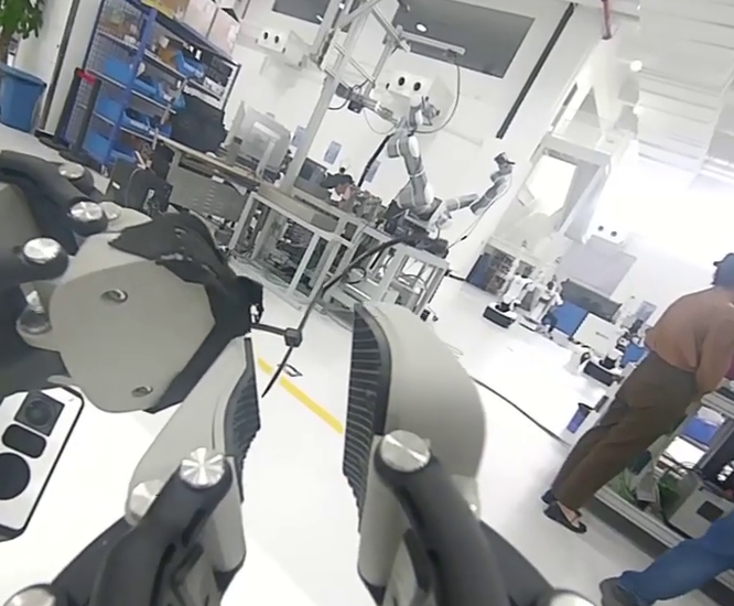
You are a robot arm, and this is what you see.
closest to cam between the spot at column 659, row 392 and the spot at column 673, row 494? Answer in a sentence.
The spot at column 659, row 392 is nearer the lens.

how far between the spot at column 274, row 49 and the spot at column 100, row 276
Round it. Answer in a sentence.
It's about 599cm.

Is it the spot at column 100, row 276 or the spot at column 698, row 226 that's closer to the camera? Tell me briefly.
The spot at column 100, row 276, I think.

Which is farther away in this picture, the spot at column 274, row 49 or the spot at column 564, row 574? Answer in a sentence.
I'd go with the spot at column 274, row 49.

